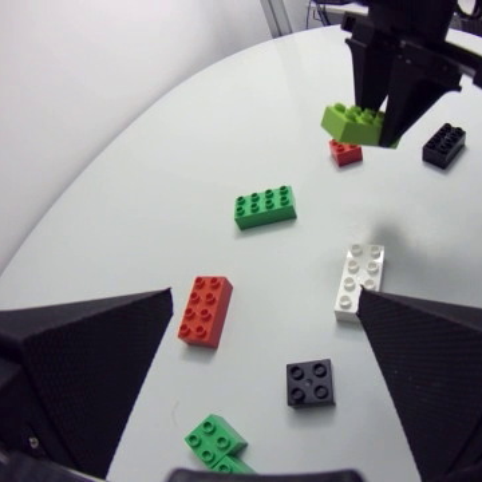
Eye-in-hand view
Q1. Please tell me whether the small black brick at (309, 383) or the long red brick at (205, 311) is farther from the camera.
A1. The long red brick.

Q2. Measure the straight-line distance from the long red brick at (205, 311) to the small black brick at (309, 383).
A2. 10.8 cm.

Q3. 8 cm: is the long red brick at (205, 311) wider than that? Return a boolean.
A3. False

